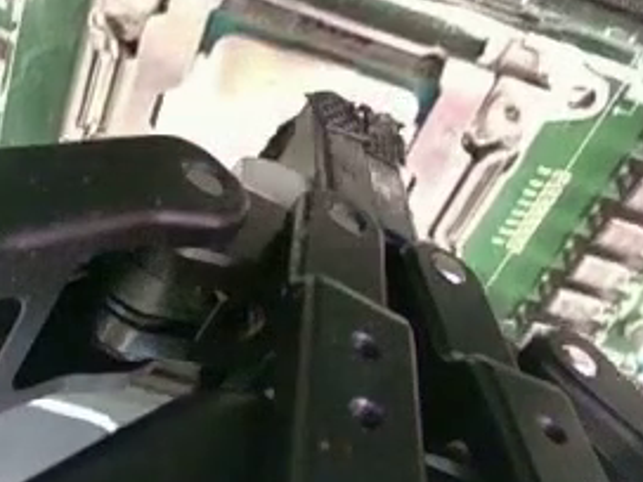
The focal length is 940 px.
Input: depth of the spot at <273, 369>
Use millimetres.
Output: Approx. 91 millimetres
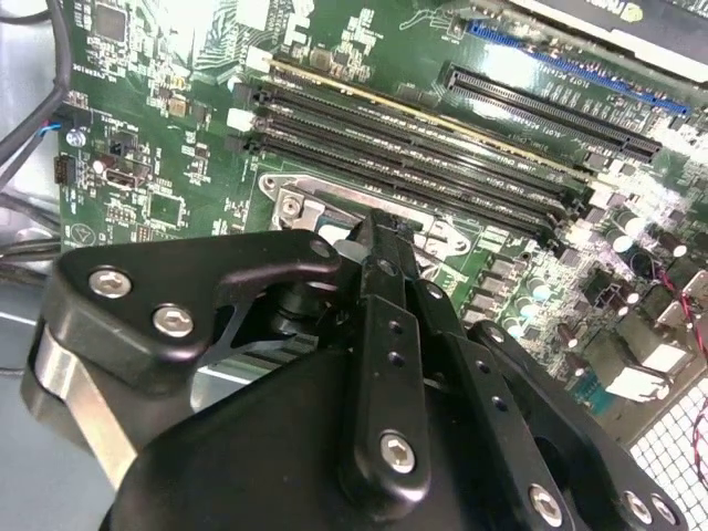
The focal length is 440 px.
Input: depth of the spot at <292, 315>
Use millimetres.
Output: Approx. 106 millimetres
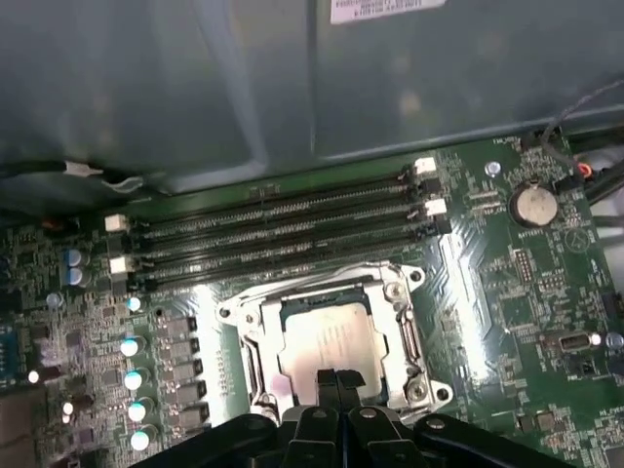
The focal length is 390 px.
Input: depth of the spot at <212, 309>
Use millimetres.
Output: Approx. 187 millimetres
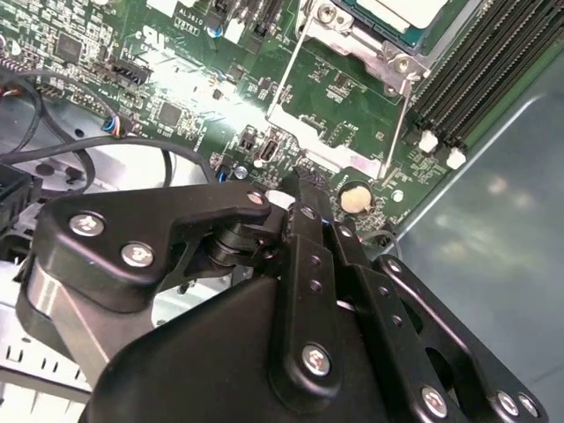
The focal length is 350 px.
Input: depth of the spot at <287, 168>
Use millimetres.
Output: Approx. 216 millimetres
